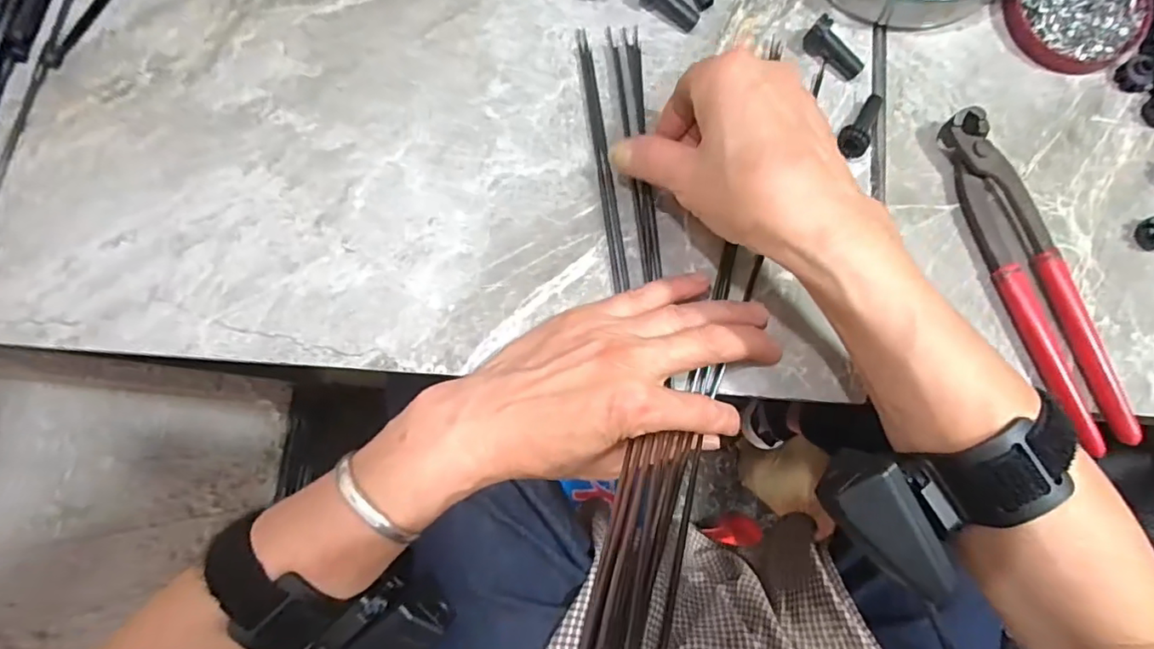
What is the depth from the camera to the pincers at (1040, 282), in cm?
30.9
